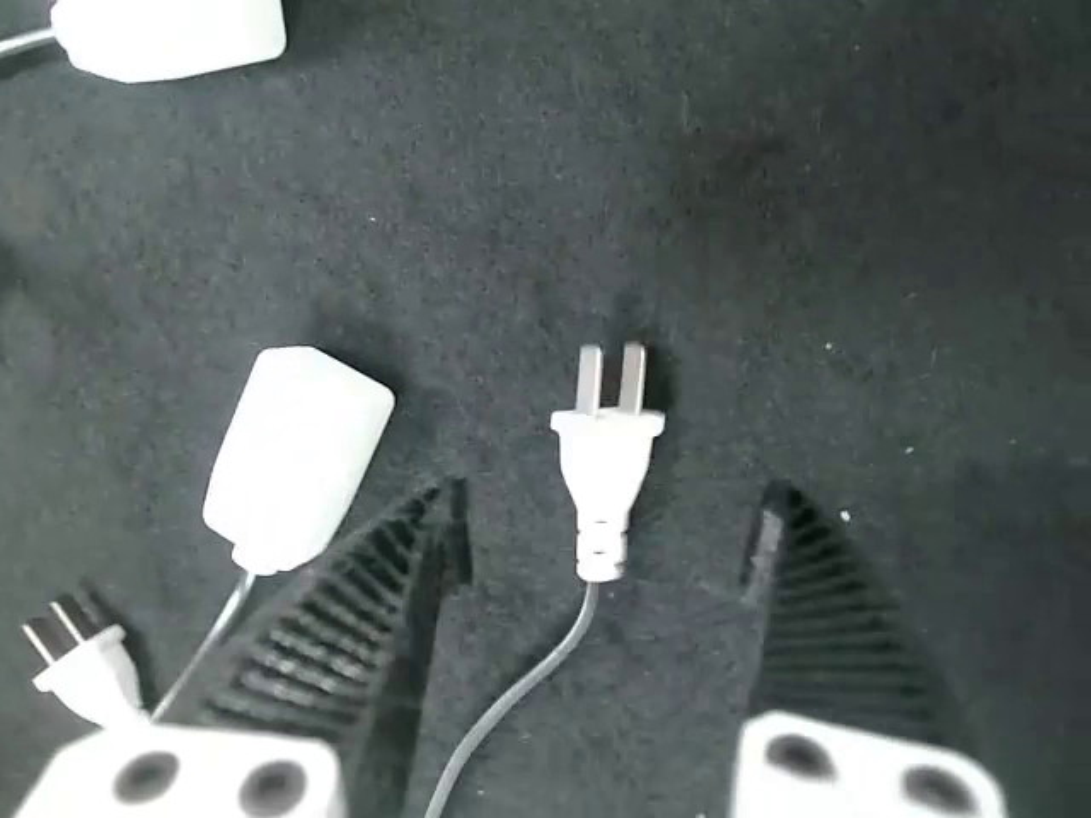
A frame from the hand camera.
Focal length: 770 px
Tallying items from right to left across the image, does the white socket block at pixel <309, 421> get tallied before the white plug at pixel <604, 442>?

no

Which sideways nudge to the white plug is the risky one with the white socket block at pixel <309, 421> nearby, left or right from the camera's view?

left

